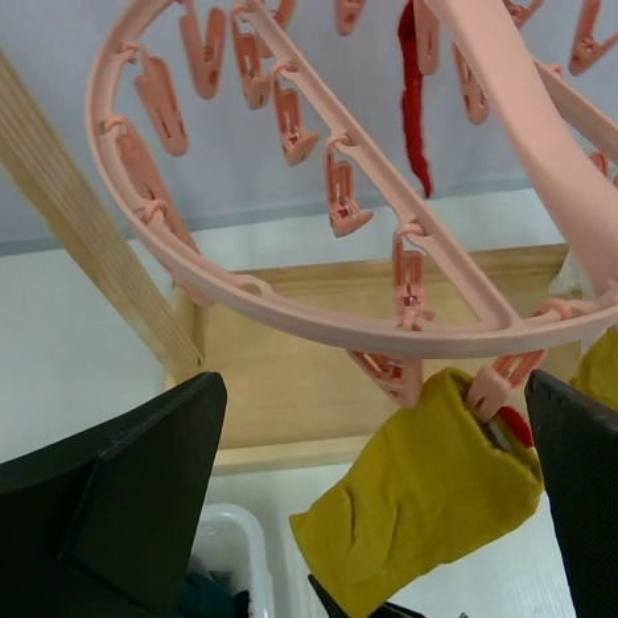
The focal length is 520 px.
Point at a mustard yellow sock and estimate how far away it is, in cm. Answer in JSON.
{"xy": [429, 494], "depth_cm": 25.6}
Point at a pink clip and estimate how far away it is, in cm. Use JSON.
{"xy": [153, 85], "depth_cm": 28.3}
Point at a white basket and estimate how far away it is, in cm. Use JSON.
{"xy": [230, 547], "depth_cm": 48.6}
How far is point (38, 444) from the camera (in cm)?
58.4
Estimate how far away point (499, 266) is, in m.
0.665
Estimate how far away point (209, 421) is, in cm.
13.7
